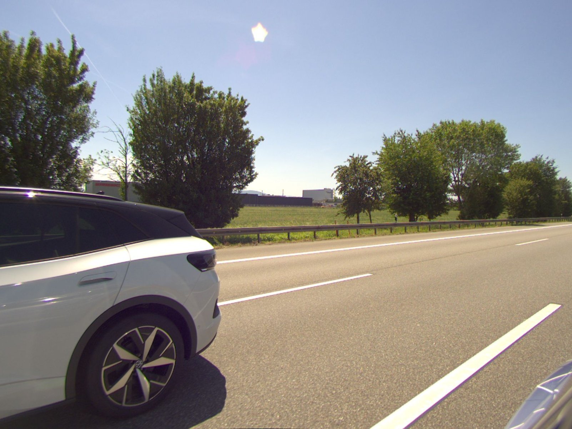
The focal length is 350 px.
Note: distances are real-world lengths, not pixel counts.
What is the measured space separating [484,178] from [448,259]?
48.0m

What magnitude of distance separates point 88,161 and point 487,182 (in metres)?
51.6

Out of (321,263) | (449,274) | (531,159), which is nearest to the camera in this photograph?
(449,274)

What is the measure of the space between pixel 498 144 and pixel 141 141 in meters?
44.5

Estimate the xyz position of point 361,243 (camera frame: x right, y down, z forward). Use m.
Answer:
(3.32, 1.25, 15.94)

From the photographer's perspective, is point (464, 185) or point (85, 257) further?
point (464, 185)

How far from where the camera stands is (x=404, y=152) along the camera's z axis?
38.0 m

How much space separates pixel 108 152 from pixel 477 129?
4480cm

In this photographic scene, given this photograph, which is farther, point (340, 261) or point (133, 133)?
point (133, 133)

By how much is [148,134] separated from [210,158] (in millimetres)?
3526

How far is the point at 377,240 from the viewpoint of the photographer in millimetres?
17615

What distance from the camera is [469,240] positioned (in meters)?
18.0

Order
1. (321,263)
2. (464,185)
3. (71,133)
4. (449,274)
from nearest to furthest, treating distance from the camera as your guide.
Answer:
(449,274)
(321,263)
(71,133)
(464,185)

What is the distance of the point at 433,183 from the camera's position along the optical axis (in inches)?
1491

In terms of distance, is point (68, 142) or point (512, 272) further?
point (68, 142)

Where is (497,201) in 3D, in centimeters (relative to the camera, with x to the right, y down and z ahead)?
(2861, -177, 5011)

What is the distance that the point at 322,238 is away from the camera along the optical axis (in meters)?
18.6

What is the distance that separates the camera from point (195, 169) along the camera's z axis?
18.7 meters

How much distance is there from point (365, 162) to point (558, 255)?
22983mm

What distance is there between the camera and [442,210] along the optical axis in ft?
136

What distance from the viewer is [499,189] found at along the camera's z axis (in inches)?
1991

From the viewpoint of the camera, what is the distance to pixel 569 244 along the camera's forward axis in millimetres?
16250

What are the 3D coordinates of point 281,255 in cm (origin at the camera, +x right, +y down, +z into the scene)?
(-15, 130, 1164)
